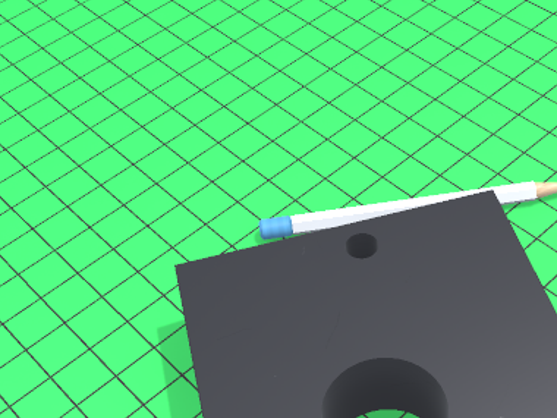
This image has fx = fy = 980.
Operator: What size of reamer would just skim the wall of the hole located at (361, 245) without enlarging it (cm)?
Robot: 1
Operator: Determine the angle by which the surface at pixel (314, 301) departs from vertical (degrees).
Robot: 90
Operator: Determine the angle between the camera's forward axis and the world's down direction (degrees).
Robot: 43
